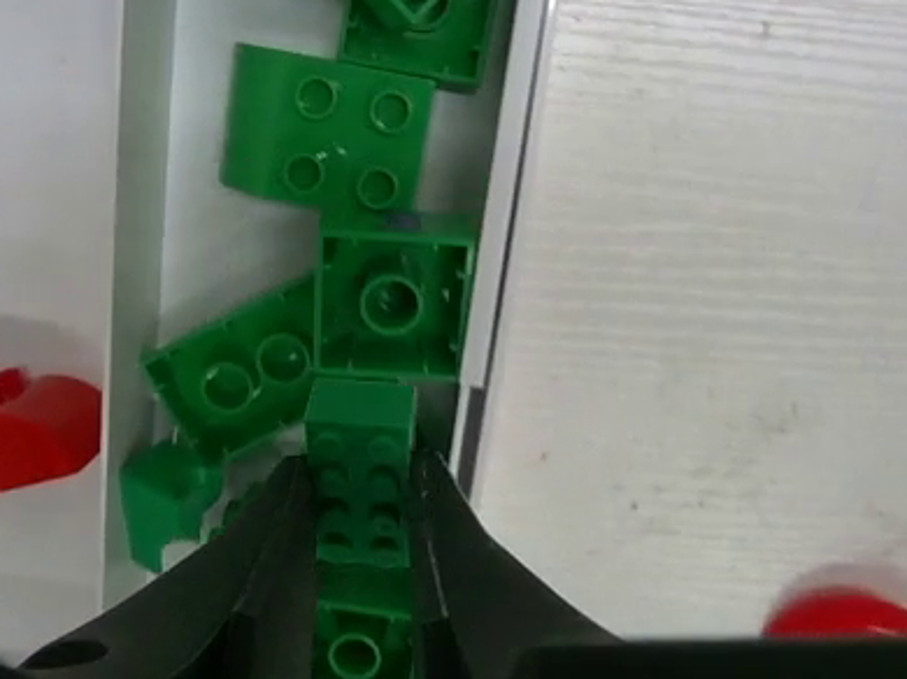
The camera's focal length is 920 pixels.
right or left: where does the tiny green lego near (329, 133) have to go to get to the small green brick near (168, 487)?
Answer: left
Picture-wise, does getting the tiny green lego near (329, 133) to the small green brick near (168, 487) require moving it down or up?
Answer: down
